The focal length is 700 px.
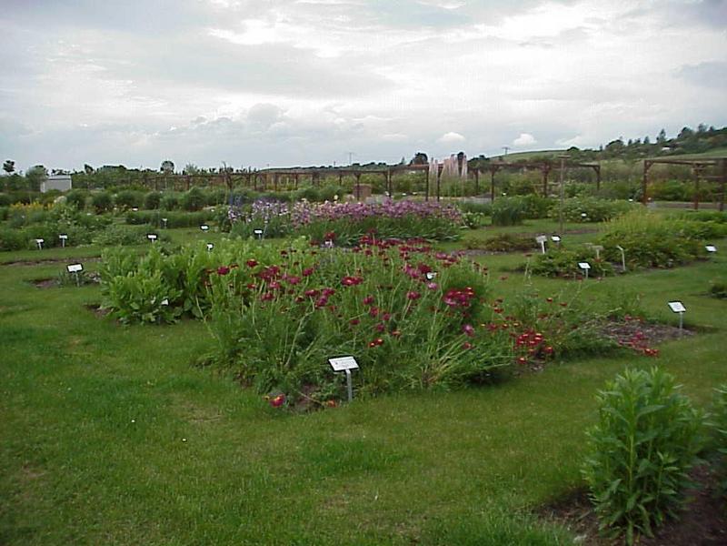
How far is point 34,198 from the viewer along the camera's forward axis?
24.2m

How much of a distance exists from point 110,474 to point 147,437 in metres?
0.49

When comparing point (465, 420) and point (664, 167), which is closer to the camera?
point (465, 420)

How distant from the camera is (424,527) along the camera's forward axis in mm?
2977

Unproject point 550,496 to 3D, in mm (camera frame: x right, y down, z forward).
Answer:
(858, 1024, 3227)

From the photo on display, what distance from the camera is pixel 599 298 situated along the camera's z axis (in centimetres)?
749

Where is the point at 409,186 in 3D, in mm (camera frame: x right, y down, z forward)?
(2180, -4122, 33375)

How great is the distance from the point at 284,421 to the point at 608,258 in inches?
314

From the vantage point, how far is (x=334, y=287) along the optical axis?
5766 mm

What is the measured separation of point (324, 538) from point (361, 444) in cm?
92

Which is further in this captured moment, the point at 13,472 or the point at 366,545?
the point at 13,472

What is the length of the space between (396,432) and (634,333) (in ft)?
10.2

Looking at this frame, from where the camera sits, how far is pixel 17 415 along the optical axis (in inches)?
169

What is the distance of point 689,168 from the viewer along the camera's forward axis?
2958cm

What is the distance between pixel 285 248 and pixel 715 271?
6.68 m

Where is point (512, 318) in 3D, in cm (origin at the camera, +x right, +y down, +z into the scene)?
(120, 37, 563)

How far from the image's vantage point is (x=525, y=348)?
509 centimetres

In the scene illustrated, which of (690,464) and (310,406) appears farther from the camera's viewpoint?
(310,406)

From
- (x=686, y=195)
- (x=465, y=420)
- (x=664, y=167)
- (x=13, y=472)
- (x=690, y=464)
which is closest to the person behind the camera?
(x=690, y=464)

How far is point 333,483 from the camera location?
3.39 metres

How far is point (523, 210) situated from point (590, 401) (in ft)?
48.9

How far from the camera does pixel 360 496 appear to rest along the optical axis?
326 centimetres

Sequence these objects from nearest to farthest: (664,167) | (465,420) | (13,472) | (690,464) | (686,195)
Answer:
(690,464), (13,472), (465,420), (686,195), (664,167)
